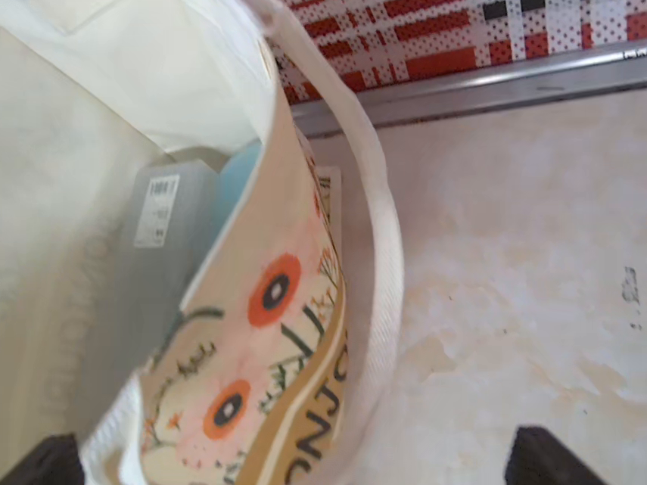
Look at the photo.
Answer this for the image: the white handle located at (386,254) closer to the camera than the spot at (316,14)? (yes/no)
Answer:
Yes
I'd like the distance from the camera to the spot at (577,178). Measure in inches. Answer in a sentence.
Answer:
In camera coordinates, the spot at (577,178) has a depth of 15.9 in.
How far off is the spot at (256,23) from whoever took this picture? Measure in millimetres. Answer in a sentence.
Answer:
From the lens, the spot at (256,23) is about 176 mm away.
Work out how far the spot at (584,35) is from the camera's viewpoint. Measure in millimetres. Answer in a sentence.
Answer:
Along the camera's viewing axis, the spot at (584,35) is 448 mm out.
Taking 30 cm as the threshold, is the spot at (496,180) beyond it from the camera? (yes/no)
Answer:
Yes
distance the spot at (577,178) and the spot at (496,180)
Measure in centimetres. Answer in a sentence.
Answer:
The direct distance between the spot at (577,178) and the spot at (496,180) works out to 5.8 cm.
